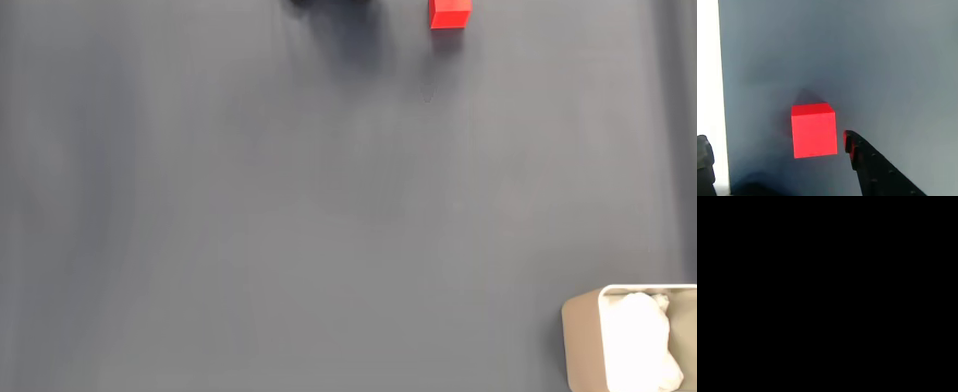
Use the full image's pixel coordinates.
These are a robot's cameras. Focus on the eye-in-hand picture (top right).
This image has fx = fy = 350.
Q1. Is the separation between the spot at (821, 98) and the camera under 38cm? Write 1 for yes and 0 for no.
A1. 1

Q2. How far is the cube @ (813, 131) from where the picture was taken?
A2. 16.7cm from the camera.

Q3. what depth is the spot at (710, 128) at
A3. Approximately 20.7cm.

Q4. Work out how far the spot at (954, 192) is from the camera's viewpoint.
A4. It's roughly 24.1cm from the lens.

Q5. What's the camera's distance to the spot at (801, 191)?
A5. That's 22.4cm.

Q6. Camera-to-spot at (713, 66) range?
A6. About 20.1cm from the camera.

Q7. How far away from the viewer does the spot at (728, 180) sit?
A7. 21.5cm, roughly.

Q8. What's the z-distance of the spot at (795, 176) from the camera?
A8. Approximately 22.2cm.

